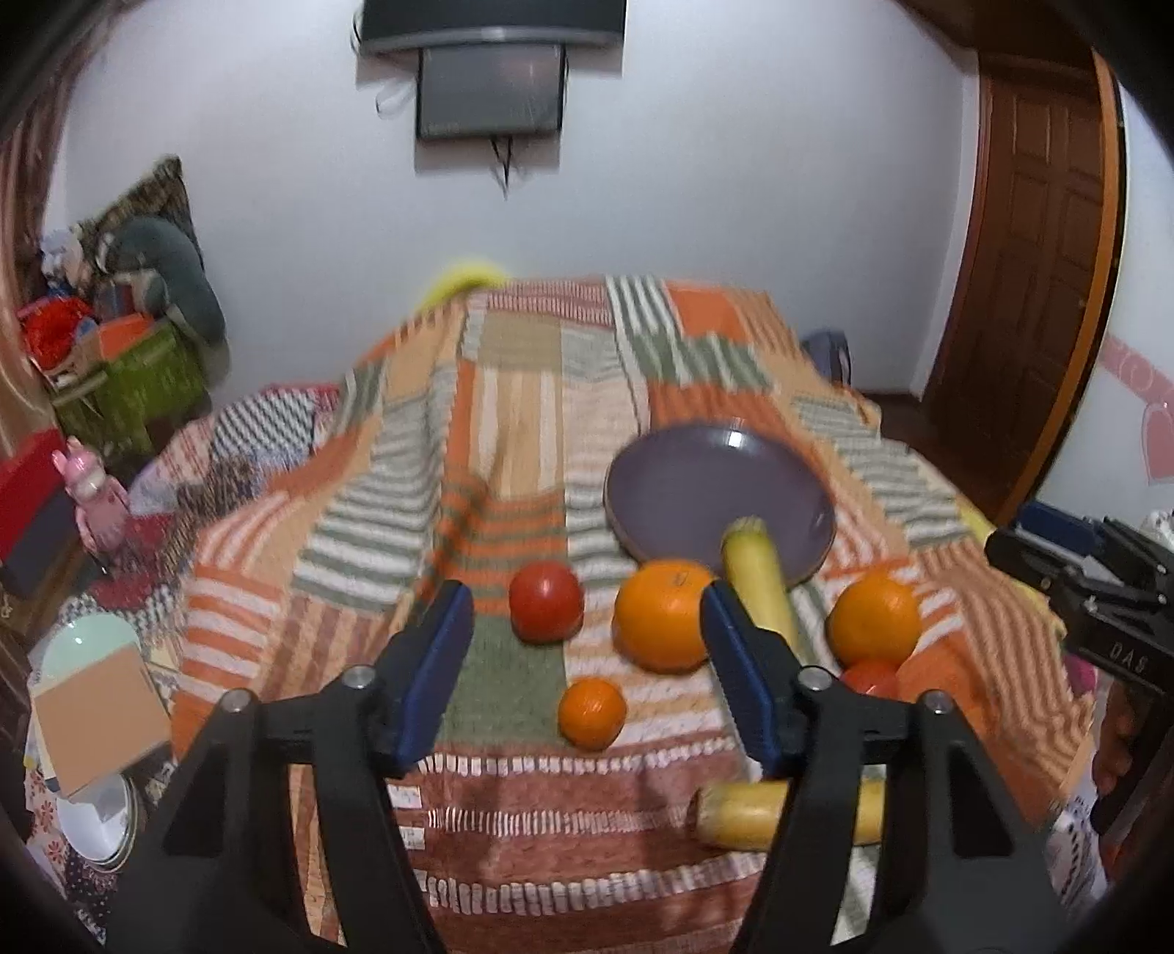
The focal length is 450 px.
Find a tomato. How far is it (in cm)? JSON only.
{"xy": [544, 591], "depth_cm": 25.9}
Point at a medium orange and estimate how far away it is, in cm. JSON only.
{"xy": [658, 604], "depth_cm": 23.8}
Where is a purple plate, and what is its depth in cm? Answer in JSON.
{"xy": [679, 485], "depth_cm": 38.0}
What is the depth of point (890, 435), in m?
1.712
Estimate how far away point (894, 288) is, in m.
1.537
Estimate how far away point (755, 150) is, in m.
1.121
